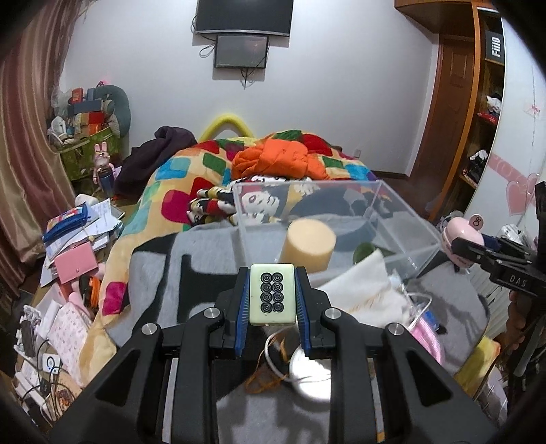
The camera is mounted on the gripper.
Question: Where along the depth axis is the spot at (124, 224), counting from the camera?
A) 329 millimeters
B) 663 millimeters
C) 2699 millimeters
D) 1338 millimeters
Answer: B

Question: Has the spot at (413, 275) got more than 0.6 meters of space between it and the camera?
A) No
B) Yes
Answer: A

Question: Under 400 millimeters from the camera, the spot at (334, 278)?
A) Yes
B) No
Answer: A

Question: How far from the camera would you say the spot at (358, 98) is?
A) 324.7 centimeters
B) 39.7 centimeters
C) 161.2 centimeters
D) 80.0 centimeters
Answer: C

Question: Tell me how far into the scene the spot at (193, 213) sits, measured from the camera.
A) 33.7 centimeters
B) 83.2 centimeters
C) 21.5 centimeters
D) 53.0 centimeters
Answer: D

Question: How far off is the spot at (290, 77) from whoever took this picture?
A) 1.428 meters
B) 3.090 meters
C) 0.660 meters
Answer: A

